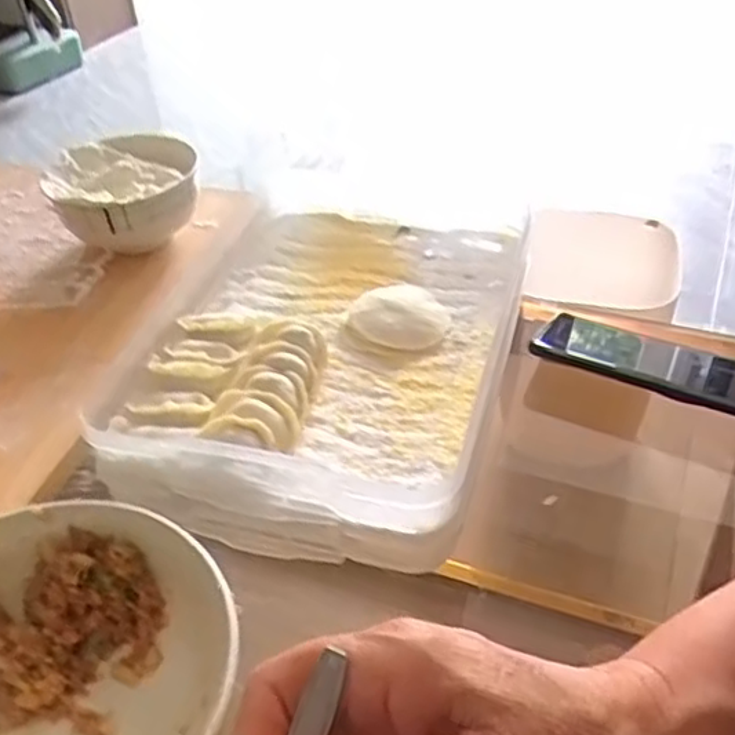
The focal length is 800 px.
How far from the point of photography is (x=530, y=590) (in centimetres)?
86.3

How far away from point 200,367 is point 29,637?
18.1 cm

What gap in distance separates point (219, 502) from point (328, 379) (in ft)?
0.366

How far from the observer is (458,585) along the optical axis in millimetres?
885

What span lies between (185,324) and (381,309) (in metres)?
0.132

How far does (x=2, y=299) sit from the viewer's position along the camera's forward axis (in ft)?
2.086

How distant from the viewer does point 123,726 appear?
37.7cm

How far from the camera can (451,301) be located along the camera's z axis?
574 mm

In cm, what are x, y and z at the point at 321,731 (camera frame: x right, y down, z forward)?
(-1.3, 10.3, 23.1)

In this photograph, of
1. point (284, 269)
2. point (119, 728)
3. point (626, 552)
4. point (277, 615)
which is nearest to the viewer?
point (119, 728)

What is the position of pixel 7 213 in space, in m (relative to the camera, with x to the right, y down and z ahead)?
(-0.331, -0.143, 0.746)

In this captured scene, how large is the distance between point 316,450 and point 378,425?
0.133 feet

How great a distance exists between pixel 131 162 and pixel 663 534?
75.3cm

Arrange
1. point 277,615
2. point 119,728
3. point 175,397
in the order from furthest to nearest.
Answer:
point 277,615 > point 175,397 > point 119,728

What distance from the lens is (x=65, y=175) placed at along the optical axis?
2.189ft

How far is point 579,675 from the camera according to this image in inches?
9.79

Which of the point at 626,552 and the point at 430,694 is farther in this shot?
the point at 626,552

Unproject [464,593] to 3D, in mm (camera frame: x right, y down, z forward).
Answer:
(106, 248, 884)

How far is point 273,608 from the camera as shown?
87.3 cm

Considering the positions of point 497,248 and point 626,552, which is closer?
point 497,248

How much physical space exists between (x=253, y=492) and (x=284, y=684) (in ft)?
0.675

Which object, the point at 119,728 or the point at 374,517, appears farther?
the point at 374,517

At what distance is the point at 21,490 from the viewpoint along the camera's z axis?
484 millimetres
